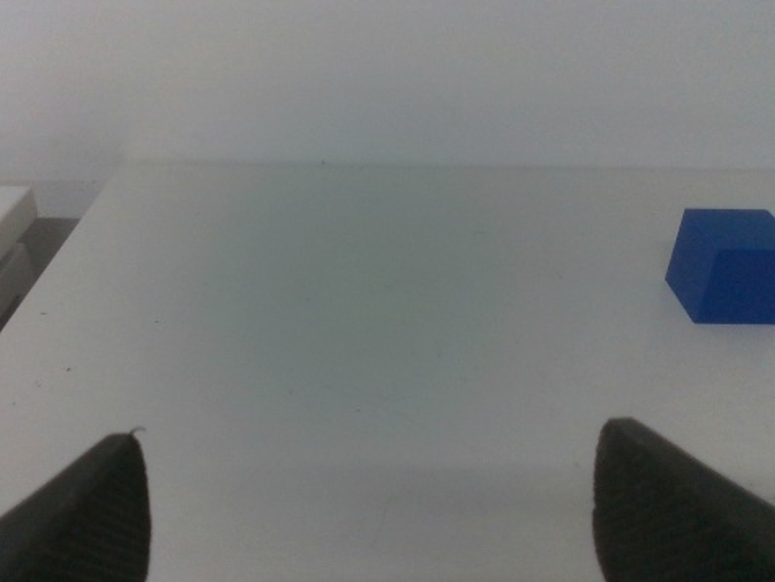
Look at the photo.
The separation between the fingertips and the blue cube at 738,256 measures 35.4 cm.
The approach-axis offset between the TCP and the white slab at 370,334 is 27.9 cm.
